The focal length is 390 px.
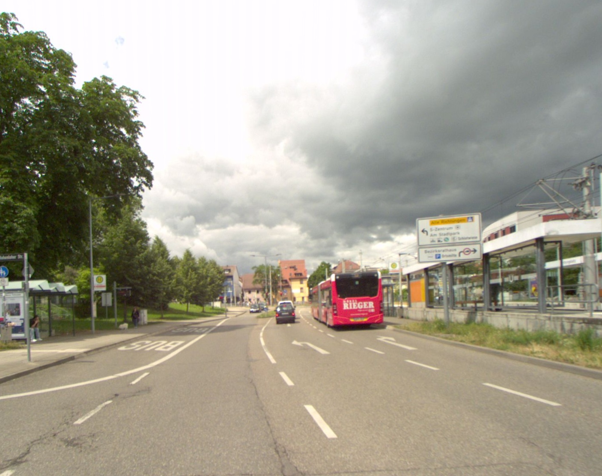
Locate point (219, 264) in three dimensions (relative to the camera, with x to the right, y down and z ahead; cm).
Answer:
(-1490, 478, 6806)

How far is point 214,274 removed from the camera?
196 feet

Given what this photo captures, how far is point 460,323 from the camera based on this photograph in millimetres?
19667

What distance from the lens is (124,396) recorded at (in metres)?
7.01

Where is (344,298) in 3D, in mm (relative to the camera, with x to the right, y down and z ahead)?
(2056, 3166, 20390)

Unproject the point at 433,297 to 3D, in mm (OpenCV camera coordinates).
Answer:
(7688, 3695, 24899)

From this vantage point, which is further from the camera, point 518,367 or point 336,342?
point 336,342

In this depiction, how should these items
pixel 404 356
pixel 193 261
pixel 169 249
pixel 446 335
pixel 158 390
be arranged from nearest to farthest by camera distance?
pixel 158 390
pixel 404 356
pixel 446 335
pixel 169 249
pixel 193 261

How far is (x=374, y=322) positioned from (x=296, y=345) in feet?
17.9

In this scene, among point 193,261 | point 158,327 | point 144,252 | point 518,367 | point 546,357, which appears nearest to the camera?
point 518,367

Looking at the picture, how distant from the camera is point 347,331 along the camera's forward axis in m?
22.3

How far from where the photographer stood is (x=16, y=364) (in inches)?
389

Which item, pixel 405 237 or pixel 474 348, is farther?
pixel 405 237

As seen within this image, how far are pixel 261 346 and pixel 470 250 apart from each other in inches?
371

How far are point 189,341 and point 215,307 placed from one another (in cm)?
4924

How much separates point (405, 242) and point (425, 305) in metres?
8.72

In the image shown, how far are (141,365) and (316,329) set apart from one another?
1534cm

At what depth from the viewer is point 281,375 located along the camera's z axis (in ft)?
31.1

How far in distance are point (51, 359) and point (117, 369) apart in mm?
2710

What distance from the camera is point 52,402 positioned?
21.1 feet

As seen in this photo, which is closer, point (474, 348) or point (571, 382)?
point (571, 382)

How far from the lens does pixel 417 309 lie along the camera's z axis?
87.1 ft

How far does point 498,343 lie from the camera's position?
11.9 metres
